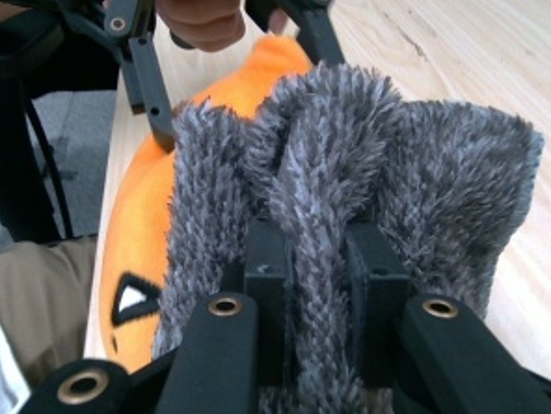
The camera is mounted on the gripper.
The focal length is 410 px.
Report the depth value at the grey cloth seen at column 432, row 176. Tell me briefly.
Estimated at 8.9 centimetres.
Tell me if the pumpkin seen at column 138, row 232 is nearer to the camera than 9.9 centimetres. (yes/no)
No.
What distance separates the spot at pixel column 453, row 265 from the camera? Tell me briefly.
Roughly 9.3 centimetres.
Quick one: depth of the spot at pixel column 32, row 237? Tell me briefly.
Its depth is about 49.0 centimetres.
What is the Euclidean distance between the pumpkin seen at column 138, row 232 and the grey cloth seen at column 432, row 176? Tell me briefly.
Roughly 9.4 centimetres in a straight line.
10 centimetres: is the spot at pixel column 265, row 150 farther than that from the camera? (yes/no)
No.
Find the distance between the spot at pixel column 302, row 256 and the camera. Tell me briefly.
The camera is 8.0 centimetres from the spot at pixel column 302, row 256.
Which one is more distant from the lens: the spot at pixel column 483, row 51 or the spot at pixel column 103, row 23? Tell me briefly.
The spot at pixel column 483, row 51, I'd say.
